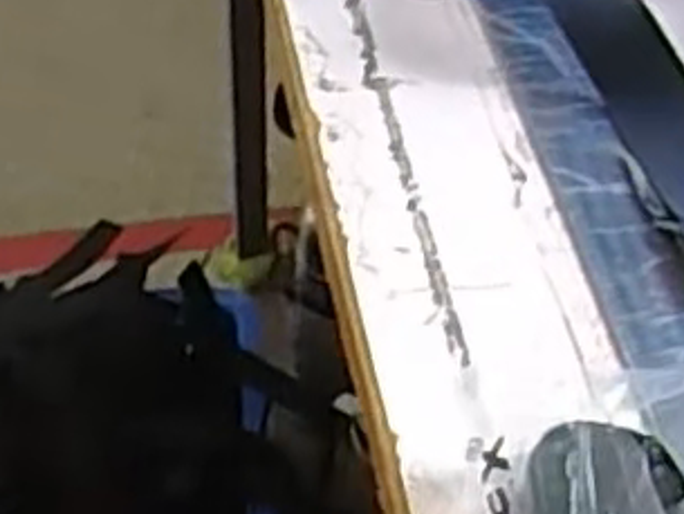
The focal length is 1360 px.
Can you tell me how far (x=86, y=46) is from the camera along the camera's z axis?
1.688 m

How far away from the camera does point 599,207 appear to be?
530mm

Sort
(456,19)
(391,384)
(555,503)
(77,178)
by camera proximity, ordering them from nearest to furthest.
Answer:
(555,503) < (391,384) < (456,19) < (77,178)

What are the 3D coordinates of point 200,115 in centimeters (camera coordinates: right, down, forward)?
(-16.6, -16.9, 162.0)

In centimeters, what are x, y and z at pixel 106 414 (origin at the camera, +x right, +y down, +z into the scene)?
(-15.6, 10.4, 93.6)

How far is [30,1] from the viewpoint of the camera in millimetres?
1722

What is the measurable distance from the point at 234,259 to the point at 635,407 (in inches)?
31.22

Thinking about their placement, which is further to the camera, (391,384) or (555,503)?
(391,384)

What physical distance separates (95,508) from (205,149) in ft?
2.501

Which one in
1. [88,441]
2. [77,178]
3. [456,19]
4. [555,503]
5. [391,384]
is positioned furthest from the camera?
[77,178]

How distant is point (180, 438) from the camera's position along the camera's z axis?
921mm

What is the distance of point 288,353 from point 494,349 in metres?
0.575

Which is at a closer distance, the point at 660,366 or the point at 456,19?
the point at 660,366

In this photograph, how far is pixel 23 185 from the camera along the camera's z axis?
153.4 centimetres

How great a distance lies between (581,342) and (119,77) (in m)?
1.253

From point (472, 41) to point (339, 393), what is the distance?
19.07 inches

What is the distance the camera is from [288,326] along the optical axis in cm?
104.5

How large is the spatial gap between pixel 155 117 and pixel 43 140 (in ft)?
0.425

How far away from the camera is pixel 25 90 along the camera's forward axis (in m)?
1.644

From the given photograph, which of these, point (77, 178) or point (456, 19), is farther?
point (77, 178)

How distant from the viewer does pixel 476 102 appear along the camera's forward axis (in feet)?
1.885

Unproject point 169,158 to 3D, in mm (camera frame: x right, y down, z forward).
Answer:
(-198, -115, 1581)

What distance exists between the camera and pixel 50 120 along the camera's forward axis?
161.3 centimetres
